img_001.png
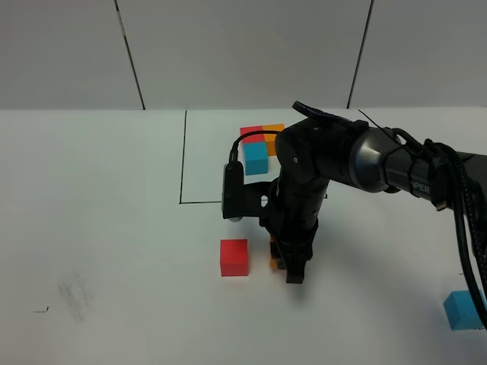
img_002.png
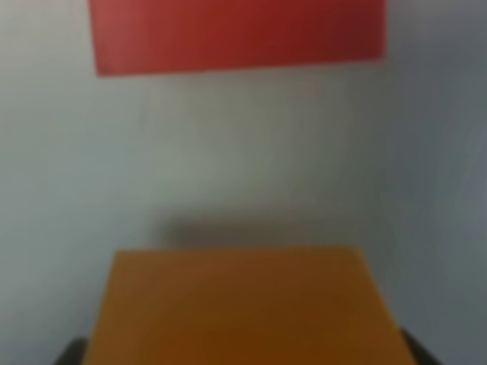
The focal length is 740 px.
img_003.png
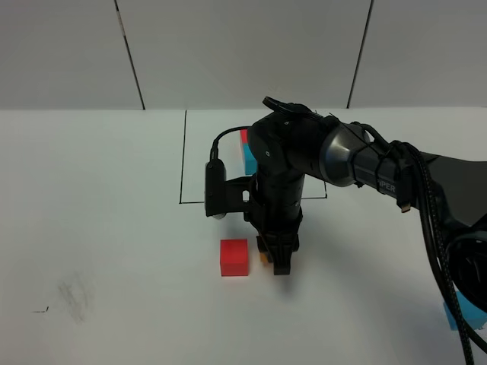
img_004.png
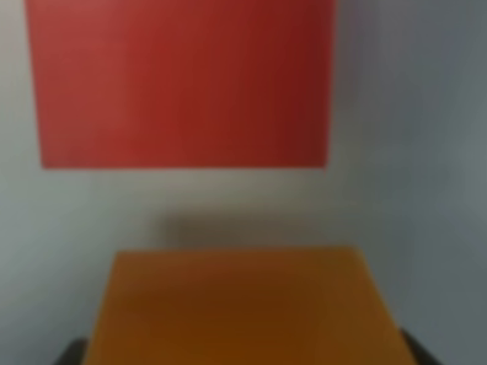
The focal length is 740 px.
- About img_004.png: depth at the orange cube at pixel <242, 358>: 4 inches
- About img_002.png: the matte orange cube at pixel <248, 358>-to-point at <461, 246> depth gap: 2 inches
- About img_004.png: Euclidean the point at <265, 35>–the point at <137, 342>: 2 inches
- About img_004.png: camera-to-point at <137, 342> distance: 4 inches
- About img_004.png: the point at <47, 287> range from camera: 6 inches
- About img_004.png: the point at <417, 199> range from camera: 6 inches
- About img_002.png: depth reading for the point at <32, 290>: 6 inches
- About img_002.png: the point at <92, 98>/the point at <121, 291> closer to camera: the point at <121, 291>
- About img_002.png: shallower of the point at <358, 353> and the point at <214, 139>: the point at <358, 353>
